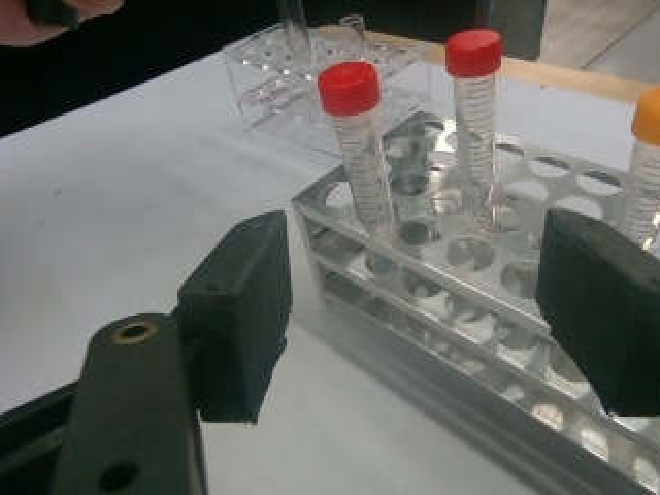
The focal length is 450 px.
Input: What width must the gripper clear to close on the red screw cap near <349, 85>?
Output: 2.0 centimeters
